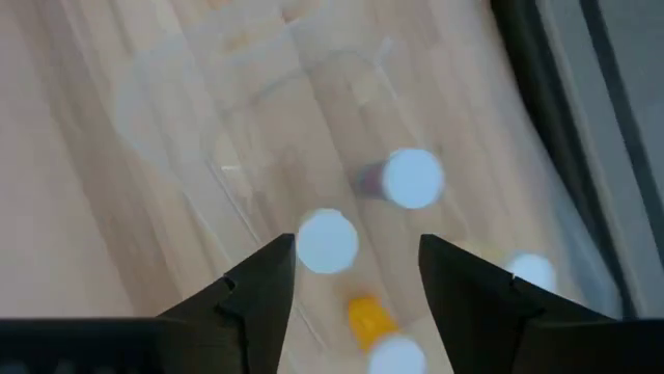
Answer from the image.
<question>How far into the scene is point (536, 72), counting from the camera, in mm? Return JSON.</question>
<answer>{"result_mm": 225}</answer>
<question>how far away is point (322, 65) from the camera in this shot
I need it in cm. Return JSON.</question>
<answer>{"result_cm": 20.9}</answer>
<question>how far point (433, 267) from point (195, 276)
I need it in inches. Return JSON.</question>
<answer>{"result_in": 6.1}</answer>
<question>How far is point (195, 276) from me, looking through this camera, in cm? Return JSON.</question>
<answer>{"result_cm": 20.0}</answer>
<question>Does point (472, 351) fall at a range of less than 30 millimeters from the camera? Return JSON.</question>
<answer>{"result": false}</answer>
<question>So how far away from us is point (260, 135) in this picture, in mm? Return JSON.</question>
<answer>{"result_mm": 204}</answer>
